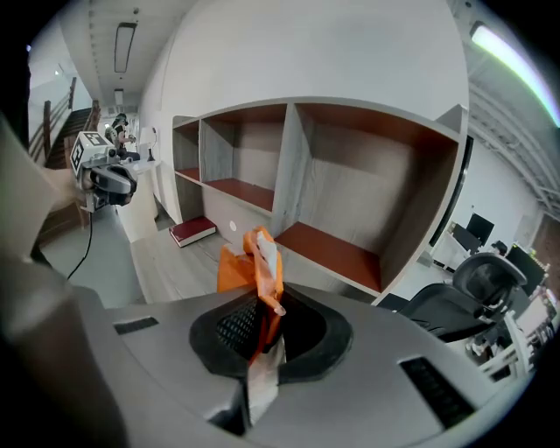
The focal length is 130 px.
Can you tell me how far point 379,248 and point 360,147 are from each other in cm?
24.6

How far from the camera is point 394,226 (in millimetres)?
243

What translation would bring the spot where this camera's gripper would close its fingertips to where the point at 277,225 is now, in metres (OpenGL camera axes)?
(0.010, 0.042, -0.187)

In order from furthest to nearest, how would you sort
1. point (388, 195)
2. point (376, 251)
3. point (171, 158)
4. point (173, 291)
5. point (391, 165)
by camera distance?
point (171, 158)
point (173, 291)
point (376, 251)
point (388, 195)
point (391, 165)

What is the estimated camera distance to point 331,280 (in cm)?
39.7

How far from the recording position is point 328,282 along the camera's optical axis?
40.6cm

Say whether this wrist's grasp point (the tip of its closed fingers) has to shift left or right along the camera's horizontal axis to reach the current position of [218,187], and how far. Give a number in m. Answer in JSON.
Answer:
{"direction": "left", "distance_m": 0.170}

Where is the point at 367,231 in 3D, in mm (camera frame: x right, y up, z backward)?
(226, -28, -290)

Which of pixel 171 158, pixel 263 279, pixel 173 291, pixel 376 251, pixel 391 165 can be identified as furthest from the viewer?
pixel 171 158

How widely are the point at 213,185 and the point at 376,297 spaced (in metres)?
0.517

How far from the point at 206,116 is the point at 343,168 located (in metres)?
0.395

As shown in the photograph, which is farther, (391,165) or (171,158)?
(171,158)

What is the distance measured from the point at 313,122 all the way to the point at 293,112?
3.69 inches

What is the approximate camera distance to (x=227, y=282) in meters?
0.127

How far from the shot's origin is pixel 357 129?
21.8cm

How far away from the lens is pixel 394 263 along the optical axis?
19.1 centimetres

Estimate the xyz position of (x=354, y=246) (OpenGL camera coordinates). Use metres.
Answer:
(0.206, -0.068, -0.314)

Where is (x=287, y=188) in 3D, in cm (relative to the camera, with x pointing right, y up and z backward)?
(2.2, 6.5, -26.4)

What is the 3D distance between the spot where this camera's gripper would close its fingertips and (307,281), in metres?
0.406

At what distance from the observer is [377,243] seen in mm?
282

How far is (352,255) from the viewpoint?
0.279 m

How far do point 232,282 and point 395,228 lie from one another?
337 mm

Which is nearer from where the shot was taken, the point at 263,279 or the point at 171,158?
the point at 263,279

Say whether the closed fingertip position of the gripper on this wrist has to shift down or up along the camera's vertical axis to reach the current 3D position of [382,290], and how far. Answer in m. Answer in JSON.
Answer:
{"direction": "down", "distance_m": 0.076}

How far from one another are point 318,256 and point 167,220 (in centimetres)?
197.4

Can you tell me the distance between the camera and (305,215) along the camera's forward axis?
1.237ft

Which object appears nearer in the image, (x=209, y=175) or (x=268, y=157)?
(x=268, y=157)
